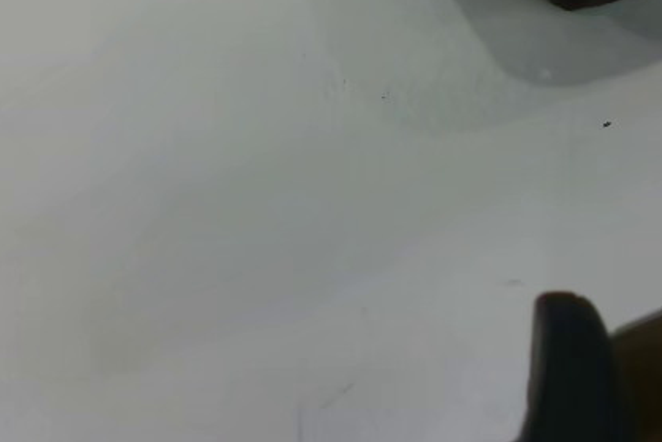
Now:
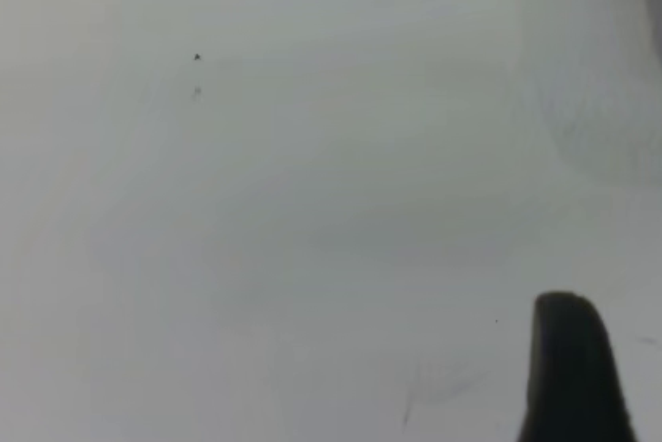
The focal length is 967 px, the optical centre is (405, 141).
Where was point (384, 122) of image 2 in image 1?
[196, 139]
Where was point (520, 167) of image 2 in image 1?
[346, 146]
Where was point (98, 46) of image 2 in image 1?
out of view
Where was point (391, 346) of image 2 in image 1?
[265, 366]
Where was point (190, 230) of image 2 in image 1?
[21, 311]
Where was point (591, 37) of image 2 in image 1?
out of view
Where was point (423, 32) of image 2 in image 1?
[212, 33]
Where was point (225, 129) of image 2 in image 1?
[28, 193]
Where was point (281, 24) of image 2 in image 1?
[58, 64]
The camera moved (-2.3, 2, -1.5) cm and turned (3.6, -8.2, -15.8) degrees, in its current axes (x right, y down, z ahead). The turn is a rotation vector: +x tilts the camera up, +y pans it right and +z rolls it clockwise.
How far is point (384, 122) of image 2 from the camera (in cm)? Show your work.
Match in image 1: (196, 139)
Lens distortion: small
With the camera's turn undone = (196, 139) rotated by (-3.6, 8.2, 15.8) degrees = (336, 162)
Parallax in x = 336 - 384 = -48 px
Pixels from centre = 336 - 405 = -69 px
Depth = (focal length × move right - pixels from centre × move ahead) / parallax = (967 × (-2.3) - (-69) × (-1.5)) / (-48) = (-2224.1 - 103.5) / (-48) = -2327.6 / (-48) = 48.5 cm
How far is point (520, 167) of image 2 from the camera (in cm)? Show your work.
Match in image 1: (346, 146)
Lens distortion: small
With the camera's turn undone = (346, 146) rotated by (-3.6, 8.2, 15.8) degrees = (475, 209)
Parallax in x = 475 - 520 = -45 px
Pixels from centre = 475 - 405 = 70 px
Depth = (focal length × move right - pixels from centre × move ahead) / parallax = (967 × (-2.3) - 70 × (-1.5)) / (-45) = (-2224.1 - (-105)) / (-45) = -2119.1 / (-45) = 47.1 cm
